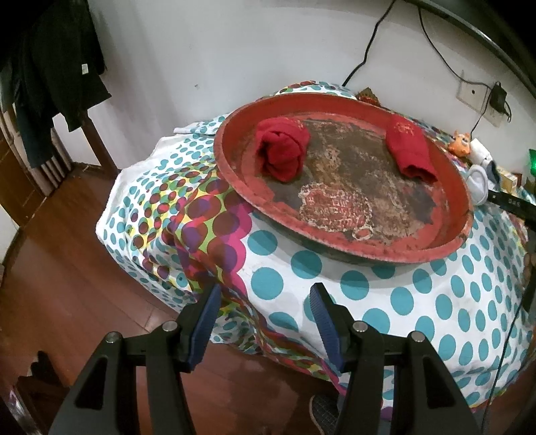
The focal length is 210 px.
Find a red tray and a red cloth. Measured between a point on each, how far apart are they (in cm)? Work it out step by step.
Red tray: pixel (350, 201), depth ≈ 19.0 cm
Red cloth: pixel (281, 139), depth ≈ 17.2 cm
Difference across the image ≈ 8.7 cm
Depth difference = 19.0 − 17.2 = 1.8 cm
Straight-line distance = √(difference across the image² + depth difference²) = √(8.7² + 1.8²) = 8.9 cm
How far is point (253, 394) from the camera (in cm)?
53.5
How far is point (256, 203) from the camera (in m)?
0.138
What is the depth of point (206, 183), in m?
0.211
